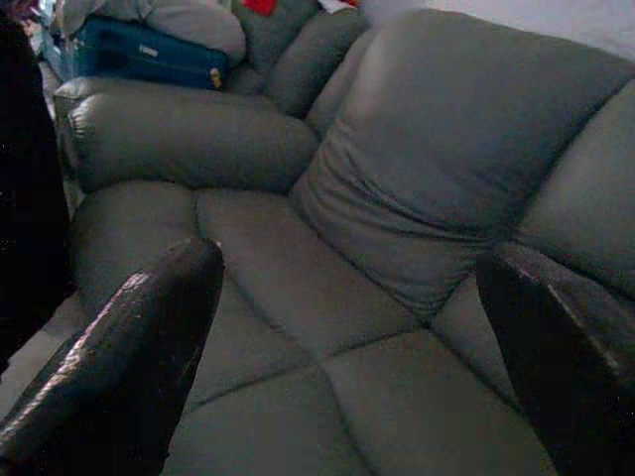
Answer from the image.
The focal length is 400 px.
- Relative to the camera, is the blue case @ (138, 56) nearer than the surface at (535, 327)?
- no
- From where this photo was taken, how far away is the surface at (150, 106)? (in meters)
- 0.909 meters
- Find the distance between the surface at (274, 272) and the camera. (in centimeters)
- 75.7 centimeters
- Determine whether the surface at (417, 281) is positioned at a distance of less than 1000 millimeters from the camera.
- yes
